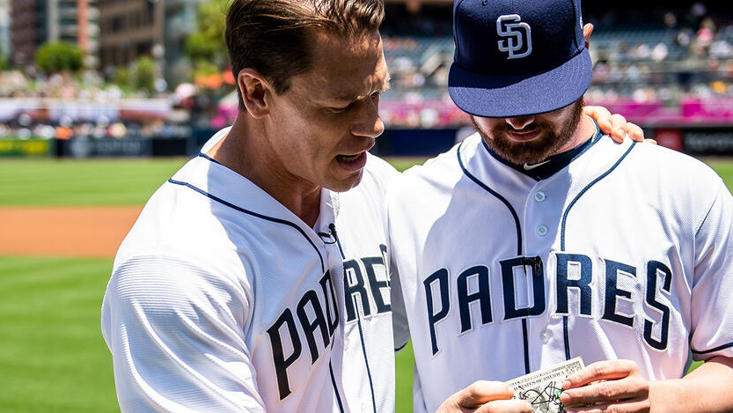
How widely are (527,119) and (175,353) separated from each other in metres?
0.98

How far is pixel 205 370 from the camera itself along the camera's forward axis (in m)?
1.68

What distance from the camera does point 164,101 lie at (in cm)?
5921

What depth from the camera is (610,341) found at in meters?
2.11

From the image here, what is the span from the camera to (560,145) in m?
2.20

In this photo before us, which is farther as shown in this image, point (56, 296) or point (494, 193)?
point (56, 296)

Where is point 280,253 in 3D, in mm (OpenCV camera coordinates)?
(-190, 103, 1932)

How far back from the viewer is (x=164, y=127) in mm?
54113

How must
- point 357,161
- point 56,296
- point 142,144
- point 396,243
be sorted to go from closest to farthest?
1. point 357,161
2. point 396,243
3. point 56,296
4. point 142,144

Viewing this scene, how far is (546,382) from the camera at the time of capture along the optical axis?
177 centimetres

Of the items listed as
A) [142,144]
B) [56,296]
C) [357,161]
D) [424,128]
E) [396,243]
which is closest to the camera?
[357,161]

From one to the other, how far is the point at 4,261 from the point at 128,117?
46.8m

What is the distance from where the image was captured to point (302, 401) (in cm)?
197

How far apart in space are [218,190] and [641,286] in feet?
3.34

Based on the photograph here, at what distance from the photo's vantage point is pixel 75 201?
63.9 ft

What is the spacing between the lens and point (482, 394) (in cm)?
161

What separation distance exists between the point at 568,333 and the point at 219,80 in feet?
173

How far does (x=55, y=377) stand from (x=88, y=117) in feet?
159

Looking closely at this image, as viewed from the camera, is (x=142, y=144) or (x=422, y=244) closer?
(x=422, y=244)

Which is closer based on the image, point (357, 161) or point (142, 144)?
point (357, 161)

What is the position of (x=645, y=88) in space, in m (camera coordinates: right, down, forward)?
(11.03, -4.65, 34.83)

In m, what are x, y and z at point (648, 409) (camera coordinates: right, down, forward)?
(0.59, 0.43, 1.83)

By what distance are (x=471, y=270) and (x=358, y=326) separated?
321 mm
